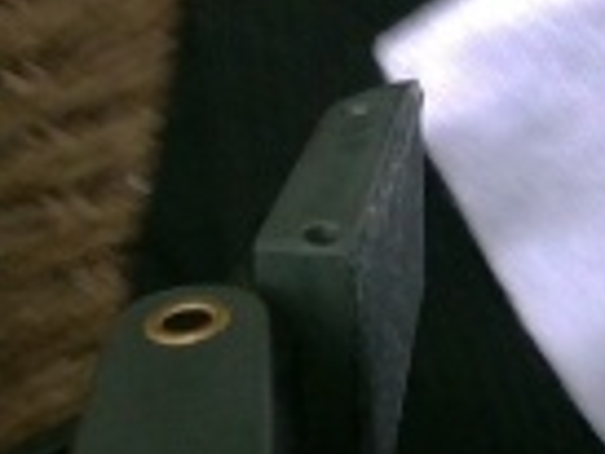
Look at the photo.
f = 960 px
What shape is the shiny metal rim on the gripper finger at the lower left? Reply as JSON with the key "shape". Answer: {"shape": "round"}
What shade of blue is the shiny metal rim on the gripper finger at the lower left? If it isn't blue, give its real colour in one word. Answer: Gold
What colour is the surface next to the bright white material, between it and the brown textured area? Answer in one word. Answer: Black
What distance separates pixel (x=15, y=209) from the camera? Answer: About 0.160 meters
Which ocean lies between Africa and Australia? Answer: The Indian Ocean lies between Africa and Australia.
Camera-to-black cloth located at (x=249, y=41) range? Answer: About 0.138 meters
